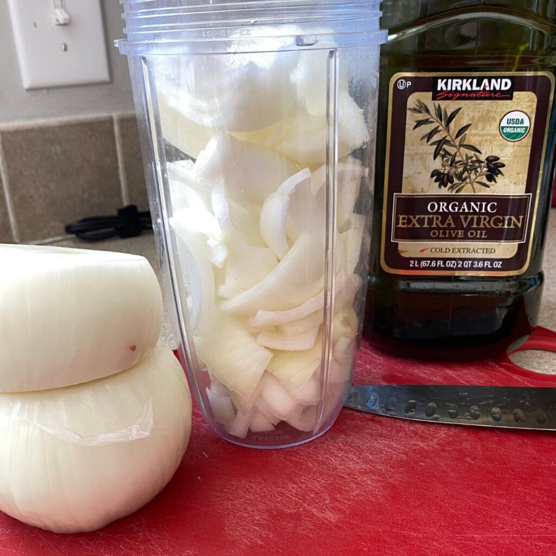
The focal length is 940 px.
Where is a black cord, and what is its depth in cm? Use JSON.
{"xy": [112, 225], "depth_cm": 75.0}
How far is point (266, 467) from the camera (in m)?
0.470
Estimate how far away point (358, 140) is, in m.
0.463
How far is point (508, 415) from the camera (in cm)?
49.3
